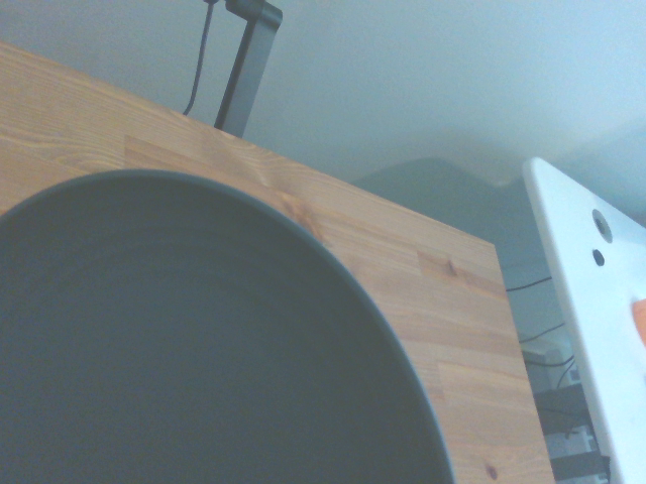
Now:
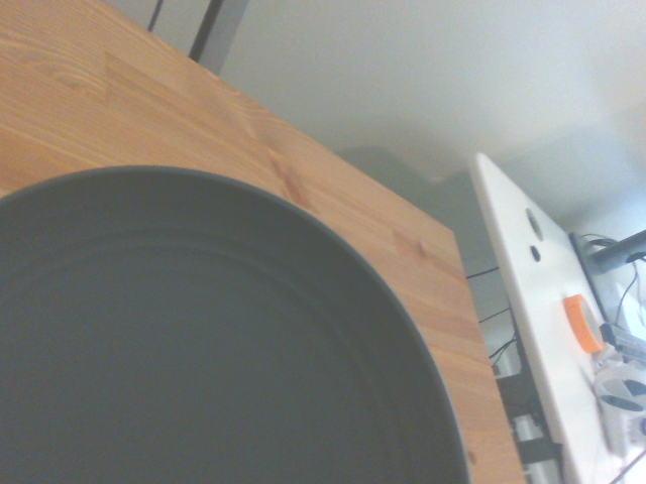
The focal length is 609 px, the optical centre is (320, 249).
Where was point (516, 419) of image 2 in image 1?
[576, 431]
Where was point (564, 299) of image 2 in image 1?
[633, 304]
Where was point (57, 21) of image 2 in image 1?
[81, 117]
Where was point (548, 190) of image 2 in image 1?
[625, 186]
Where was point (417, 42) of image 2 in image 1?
[459, 58]
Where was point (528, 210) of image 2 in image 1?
[595, 211]
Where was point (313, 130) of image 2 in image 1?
[367, 146]
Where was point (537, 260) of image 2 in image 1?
[600, 265]
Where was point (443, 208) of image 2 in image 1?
[512, 209]
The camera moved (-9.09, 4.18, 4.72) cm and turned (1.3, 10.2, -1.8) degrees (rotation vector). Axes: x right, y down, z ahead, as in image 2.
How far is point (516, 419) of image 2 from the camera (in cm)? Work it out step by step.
In image 1: (576, 431)
Lens distortion: small
With the camera's turn undone = (576, 431) rotated by (-1.3, -10.2, 1.8) degrees = (452, 442)
Shift in x = 452 - 516 = -64 px
Pixels from centre = 452 - 320 = 132 px
Depth = (focal length * move right - pixels from centre * move ahead) / shift = (609 * (-9.09) - 132 * 4.72) / (-64) = (-5535.81 - 623.04) / (-64) = -6158.85 / (-64) = 96.2 cm
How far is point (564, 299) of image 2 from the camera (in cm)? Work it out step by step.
In image 1: (633, 304)
Lens distortion: small
With the camera's turn undone = (633, 304) rotated by (-1.3, -10.2, 1.8) degrees = (505, 321)
Shift in x = 505 - 564 = -59 px
Pixels from centre = 505 - 320 = 185 px
Depth = (focal length * move right - pixels from centre * move ahead) / shift = (609 * (-9.09) - 185 * 4.72) / (-59) = (-5535.81 - 873.2) / (-59) = -6409.01 / (-59) = 108.6 cm
